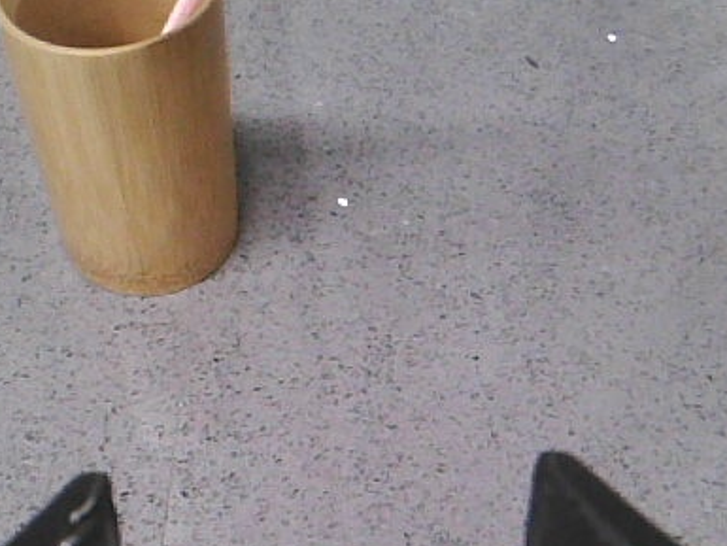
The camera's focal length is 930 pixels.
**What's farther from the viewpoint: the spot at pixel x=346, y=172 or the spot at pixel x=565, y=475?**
The spot at pixel x=346, y=172

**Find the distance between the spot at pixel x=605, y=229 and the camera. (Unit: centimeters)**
44.4 centimetres

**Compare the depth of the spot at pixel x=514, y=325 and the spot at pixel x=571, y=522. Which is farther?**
The spot at pixel x=514, y=325

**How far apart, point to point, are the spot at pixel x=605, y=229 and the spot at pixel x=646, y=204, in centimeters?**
2.8 centimetres

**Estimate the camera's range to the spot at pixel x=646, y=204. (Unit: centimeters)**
45.6 centimetres

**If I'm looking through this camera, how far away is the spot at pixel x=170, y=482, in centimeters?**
34.3 centimetres

